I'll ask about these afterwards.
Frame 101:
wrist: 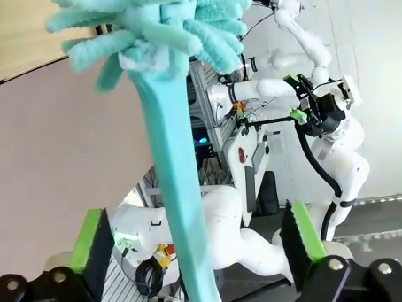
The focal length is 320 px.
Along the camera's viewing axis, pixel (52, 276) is 0.3 feet out.
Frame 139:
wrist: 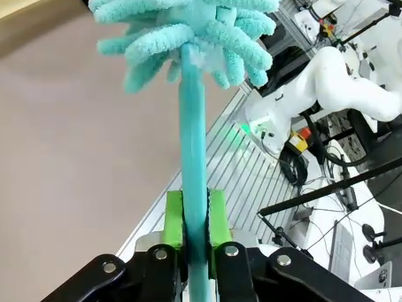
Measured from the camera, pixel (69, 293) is 0.3 feet away.
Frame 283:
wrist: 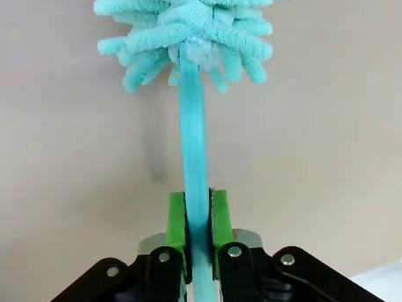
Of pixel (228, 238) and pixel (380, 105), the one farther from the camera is pixel (380, 105).
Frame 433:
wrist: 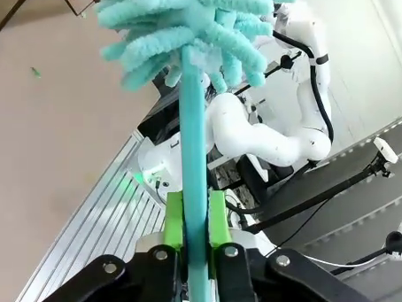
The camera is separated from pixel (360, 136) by 13.0 feet.
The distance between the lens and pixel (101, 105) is 2.7 feet.
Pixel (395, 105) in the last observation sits 12.1 feet from the camera.
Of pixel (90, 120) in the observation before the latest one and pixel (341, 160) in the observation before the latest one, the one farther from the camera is pixel (341, 160) in the observation before the latest one.
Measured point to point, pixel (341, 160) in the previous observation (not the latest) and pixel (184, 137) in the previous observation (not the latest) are 0.6 feet apart.
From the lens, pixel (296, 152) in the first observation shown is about 11.9 feet away.
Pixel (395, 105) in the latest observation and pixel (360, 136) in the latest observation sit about 2.2 feet from each other.
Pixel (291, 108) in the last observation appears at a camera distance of 11.4 feet.
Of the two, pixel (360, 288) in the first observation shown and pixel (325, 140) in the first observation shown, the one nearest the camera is pixel (360, 288) in the first observation shown.
